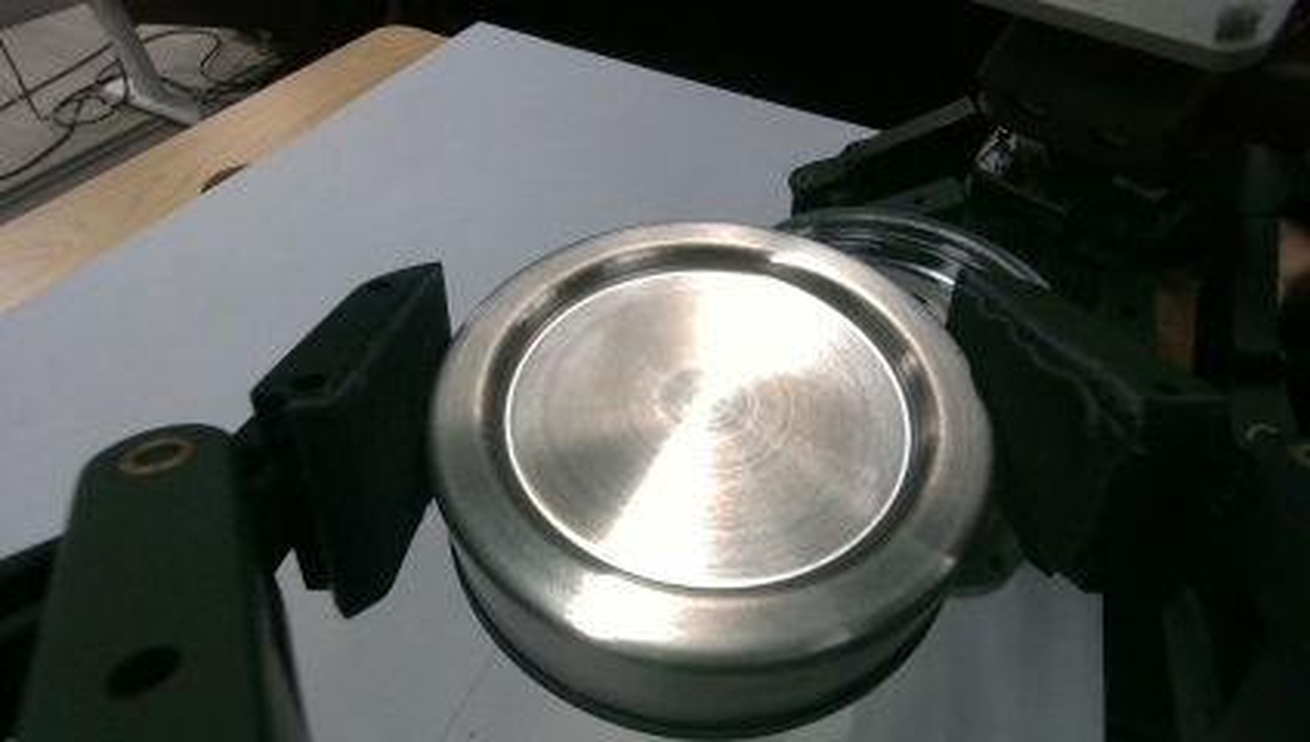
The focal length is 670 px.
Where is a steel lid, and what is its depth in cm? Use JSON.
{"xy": [712, 440], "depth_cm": 8.9}
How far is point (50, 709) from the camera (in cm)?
4.5
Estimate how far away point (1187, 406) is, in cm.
6.7
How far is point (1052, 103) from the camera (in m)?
0.137
